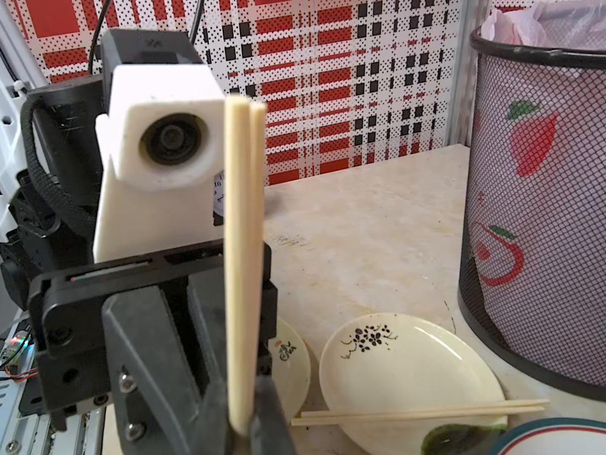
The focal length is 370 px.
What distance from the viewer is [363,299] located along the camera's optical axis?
479mm

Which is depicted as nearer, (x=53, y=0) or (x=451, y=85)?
(x=53, y=0)

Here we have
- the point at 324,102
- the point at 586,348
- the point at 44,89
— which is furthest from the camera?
the point at 324,102

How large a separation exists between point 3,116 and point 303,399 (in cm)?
32.0

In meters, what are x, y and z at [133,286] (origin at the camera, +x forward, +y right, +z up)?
(0.132, -0.064, -0.021)

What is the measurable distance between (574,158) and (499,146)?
5.6cm

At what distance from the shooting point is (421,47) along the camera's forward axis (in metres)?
0.784

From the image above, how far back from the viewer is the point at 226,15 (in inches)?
24.03

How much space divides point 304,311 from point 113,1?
52.9cm

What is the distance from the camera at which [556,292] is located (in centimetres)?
35.0

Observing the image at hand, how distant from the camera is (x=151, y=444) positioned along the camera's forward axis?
0.437 feet

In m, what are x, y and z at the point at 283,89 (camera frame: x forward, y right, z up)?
(0.711, -0.041, 0.251)

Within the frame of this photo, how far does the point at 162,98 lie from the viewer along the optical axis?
9.8 centimetres

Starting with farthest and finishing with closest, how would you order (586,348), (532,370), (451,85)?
(451,85) > (532,370) > (586,348)

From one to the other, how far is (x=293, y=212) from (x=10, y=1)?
544mm

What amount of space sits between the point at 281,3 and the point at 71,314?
2.149 feet

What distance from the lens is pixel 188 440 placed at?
10.3 cm

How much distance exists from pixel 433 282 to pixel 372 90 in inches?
16.88

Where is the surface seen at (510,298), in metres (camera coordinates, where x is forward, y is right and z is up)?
(0.385, 0.183, -0.059)

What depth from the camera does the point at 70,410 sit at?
0.468 ft

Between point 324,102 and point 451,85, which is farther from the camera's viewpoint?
point 451,85

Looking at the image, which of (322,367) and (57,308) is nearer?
(57,308)

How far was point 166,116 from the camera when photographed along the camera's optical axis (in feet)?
0.336
